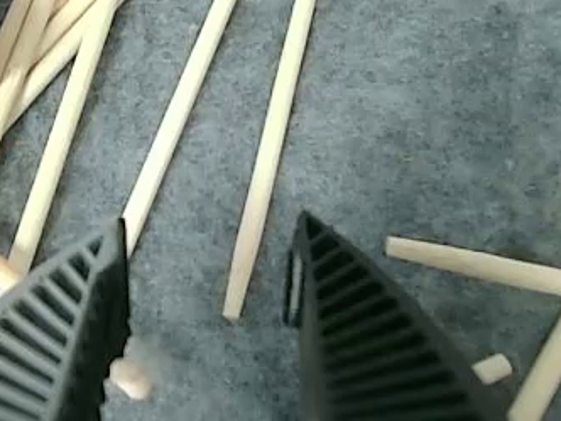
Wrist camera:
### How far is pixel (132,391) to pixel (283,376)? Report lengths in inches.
Approximately 1.3 in

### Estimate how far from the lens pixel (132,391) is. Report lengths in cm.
Approximately 16.8 cm

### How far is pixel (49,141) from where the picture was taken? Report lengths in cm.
Approximately 18.7 cm

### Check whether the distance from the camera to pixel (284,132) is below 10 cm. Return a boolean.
False

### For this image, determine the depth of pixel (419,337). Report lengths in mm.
Approximately 100 mm

